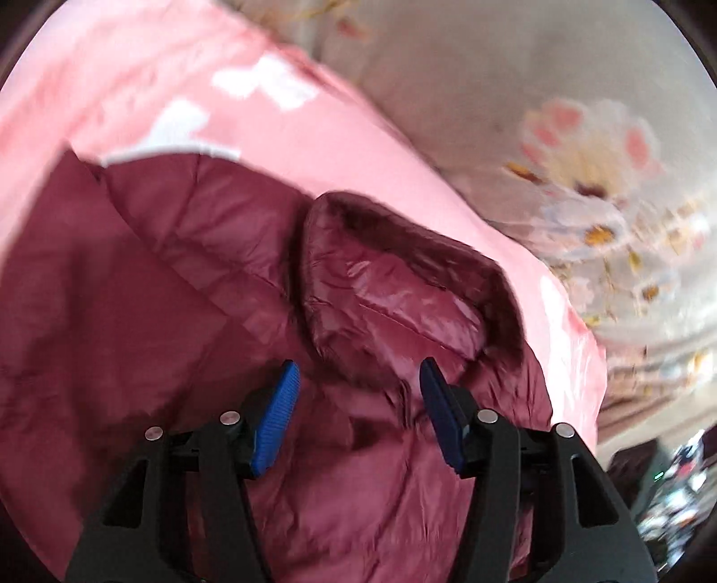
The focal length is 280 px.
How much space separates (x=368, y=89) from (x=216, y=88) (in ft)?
0.61

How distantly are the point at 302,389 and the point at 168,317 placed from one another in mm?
77

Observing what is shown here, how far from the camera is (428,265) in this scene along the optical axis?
217 millimetres

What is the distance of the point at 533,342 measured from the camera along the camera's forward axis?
33.7 cm

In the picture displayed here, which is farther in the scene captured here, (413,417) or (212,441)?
(413,417)

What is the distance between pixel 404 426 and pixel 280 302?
109mm

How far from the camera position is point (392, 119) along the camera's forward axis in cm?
30.6

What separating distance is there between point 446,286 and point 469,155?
7.49 inches

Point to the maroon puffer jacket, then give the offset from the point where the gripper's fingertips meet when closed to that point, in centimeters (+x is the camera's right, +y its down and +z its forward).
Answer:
[188,287], offset (-8.2, -3.7, -1.5)

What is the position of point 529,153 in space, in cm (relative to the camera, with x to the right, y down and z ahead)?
(19.9, -16.1, 24.6)

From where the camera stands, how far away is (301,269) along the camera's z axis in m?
0.15

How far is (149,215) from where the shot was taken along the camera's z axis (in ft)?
0.36

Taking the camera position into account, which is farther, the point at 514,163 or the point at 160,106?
the point at 514,163

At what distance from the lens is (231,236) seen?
0.14 meters

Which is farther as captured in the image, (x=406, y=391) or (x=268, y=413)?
(x=406, y=391)

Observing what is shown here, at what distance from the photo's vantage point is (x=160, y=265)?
0.358 feet

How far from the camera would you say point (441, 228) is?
280mm

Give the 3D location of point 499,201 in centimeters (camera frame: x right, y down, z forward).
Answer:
(20.5, -13.0, 34.5)
